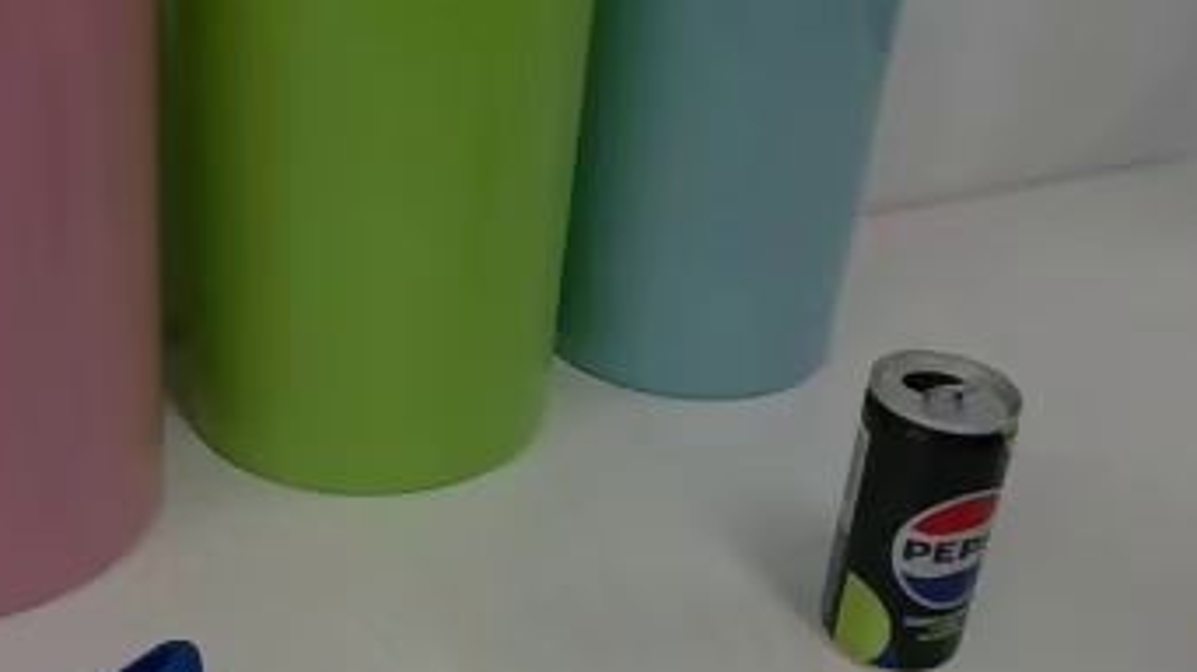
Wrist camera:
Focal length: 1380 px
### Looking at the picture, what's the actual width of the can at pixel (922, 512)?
The can at pixel (922, 512): about 4.8 centimeters.

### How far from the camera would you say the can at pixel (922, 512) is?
It's 42.6 centimeters away.

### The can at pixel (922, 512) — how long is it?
I'd put the can at pixel (922, 512) at 10.9 centimeters.

